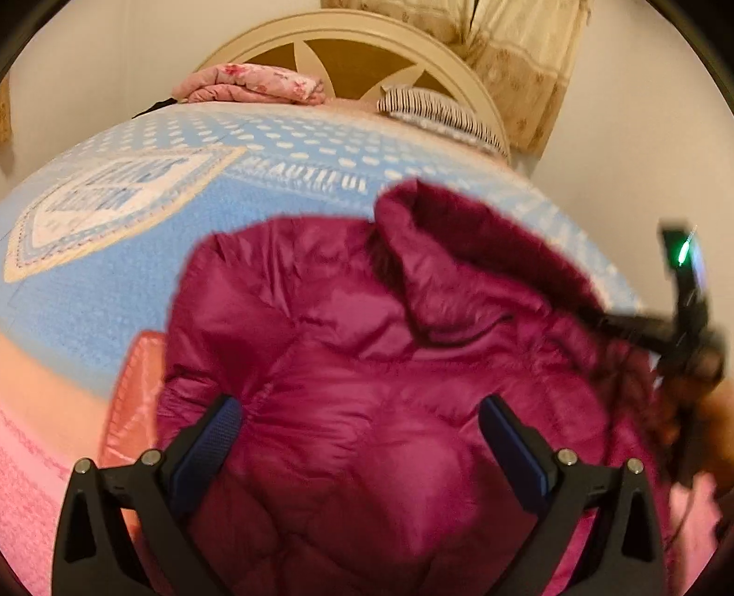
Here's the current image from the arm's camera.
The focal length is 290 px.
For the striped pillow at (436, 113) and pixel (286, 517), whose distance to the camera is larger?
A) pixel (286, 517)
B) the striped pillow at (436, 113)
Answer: B) the striped pillow at (436, 113)
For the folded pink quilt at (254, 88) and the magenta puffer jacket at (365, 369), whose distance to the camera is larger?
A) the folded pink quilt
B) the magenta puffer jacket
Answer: A) the folded pink quilt
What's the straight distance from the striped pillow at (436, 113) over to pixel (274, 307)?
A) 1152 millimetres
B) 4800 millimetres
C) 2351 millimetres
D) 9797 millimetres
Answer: A) 1152 millimetres
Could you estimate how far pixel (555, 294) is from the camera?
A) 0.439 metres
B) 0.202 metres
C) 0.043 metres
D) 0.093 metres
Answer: B) 0.202 metres
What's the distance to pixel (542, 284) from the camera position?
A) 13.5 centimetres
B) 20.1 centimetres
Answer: B) 20.1 centimetres
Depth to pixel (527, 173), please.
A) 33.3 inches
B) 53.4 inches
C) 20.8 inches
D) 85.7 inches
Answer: B) 53.4 inches
